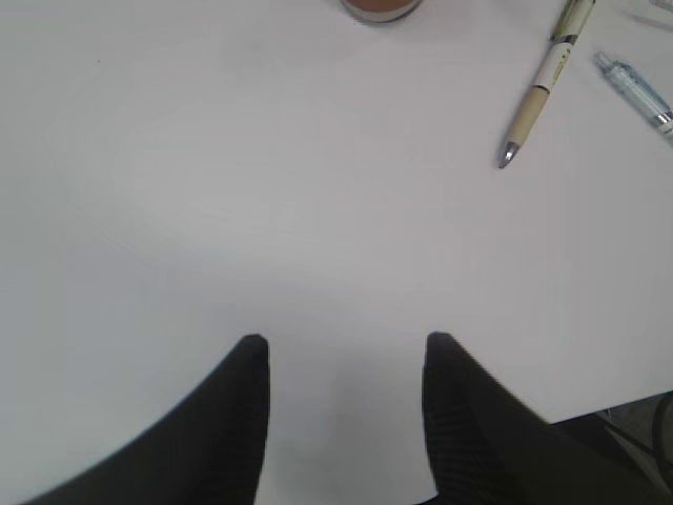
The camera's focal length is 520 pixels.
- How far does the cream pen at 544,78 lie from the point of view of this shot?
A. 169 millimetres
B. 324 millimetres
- B.
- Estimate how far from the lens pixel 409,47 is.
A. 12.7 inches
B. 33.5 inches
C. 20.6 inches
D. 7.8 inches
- A.
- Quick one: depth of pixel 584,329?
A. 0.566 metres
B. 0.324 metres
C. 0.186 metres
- B.
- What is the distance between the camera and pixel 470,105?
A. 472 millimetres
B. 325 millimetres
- B.
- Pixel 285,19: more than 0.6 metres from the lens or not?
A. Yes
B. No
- B.
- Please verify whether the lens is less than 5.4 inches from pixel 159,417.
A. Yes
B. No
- B.
